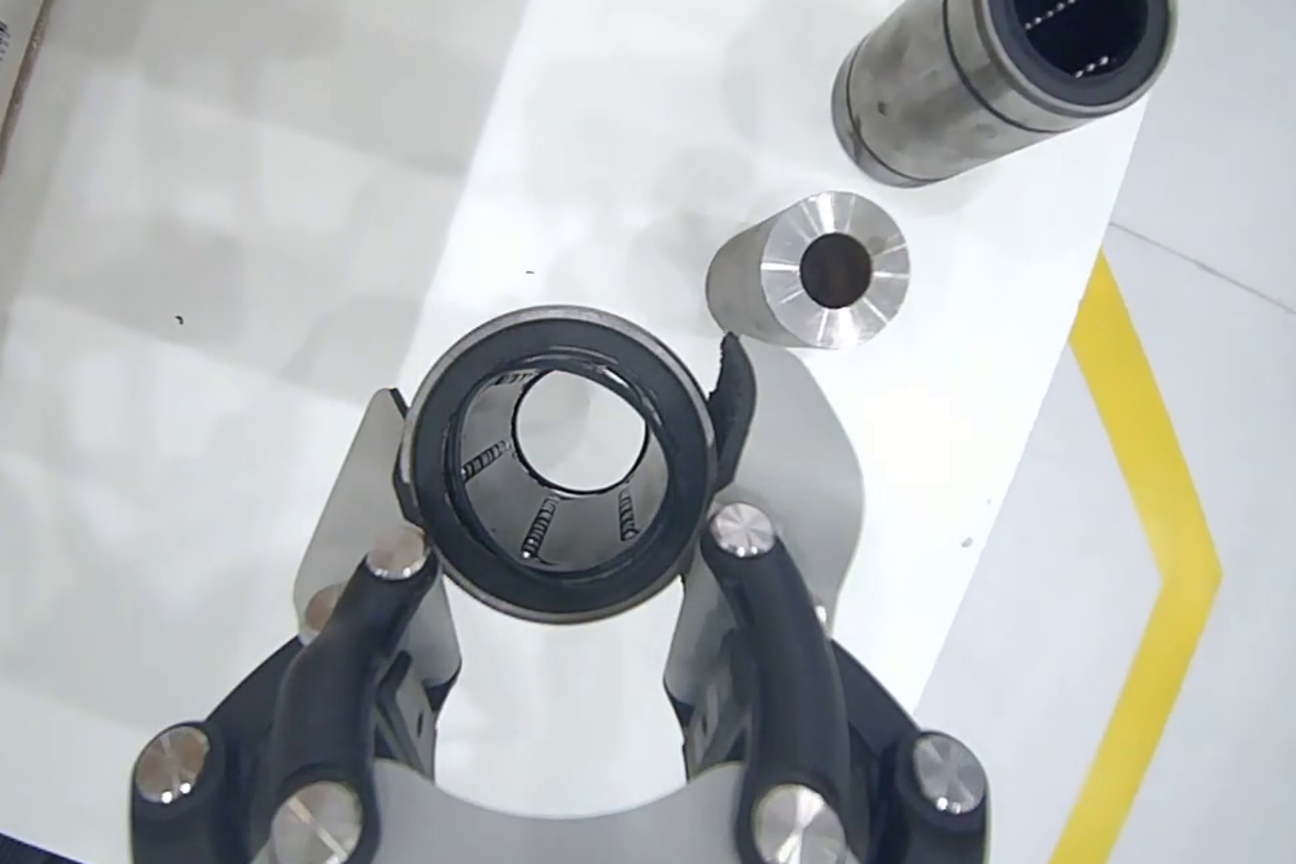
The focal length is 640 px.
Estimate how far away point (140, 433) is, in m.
0.19
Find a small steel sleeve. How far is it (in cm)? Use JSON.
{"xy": [810, 283], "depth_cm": 15.4}
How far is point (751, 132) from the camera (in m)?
0.19
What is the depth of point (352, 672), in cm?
7.5
